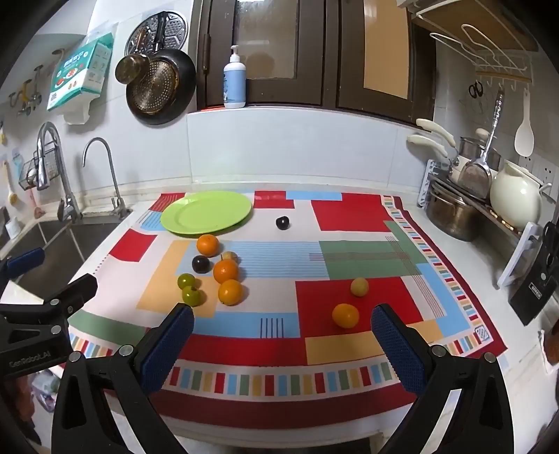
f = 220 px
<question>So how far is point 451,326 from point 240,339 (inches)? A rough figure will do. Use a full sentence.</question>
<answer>A string stretched from point 451,326 to point 240,339 would measure 12 inches.</answer>
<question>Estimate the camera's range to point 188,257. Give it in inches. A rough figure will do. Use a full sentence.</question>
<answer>Point 188,257 is at a depth of 14 inches.</answer>
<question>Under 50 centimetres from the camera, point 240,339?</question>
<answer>yep</answer>
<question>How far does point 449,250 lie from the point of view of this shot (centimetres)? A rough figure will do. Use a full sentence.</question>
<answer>The camera sees point 449,250 at a depth of 41 centimetres.</answer>
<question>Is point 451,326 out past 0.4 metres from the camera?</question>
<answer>nope</answer>
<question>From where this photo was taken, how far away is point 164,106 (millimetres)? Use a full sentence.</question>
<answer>Along the camera's viewing axis, point 164,106 is 416 millimetres out.</answer>
